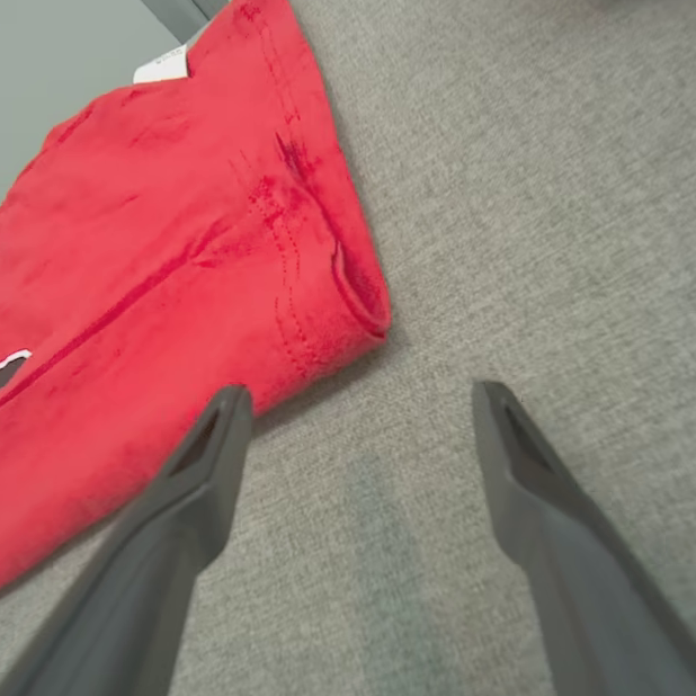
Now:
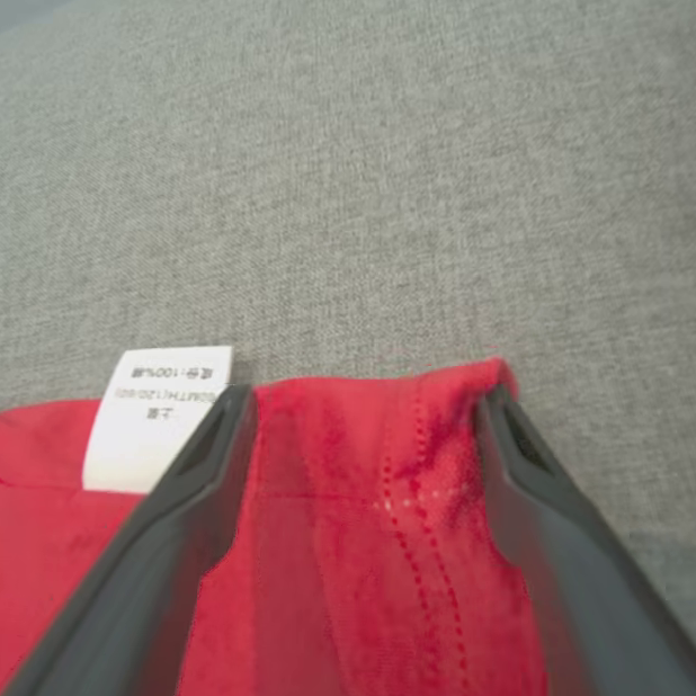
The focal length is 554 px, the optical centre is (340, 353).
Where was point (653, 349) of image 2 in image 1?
[472, 4]
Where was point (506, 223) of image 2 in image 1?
[389, 7]
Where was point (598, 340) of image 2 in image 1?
[444, 18]
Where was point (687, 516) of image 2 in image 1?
[504, 49]
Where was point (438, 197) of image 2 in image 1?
[352, 19]
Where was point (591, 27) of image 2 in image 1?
out of view
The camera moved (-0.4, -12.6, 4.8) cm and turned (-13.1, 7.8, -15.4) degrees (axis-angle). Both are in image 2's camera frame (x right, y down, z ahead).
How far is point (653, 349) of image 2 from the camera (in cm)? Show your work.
Same point in image 1: (472, 4)
Lens distortion: small
Corrected for the turn = (472, 4) rotated by (13.1, -7.8, 15.4) degrees = (530, -137)
Shift in y = -137 - 349 = -486 px
Pixels from centre = -137 - 353 = -490 px
Depth = (focal length · move down - pixels from centre · move ahead) / shift = (554 · (-12.6) - (-490) · 4.8) / (-486) = (-6980.4 - (-2352)) / (-486) = -4628.4 / (-486) = 9.5 cm
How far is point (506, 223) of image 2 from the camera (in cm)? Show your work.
Same point in image 1: (389, 7)
Lens distortion: small
Corrected for the turn = (389, 7) rotated by (13.1, -7.8, 15.4) degrees = (441, -171)
Shift in y = -171 - 223 = -394 px
Pixels from centre = -171 - 353 = -524 px
Depth = (focal length · move down - pixels from centre · move ahead) / shift = (554 · (-12.6) - (-524) · 4.8) / (-394) = (-6980.4 - (-2515.2)) / (-394) = -4465.2 / (-394) = 11.3 cm
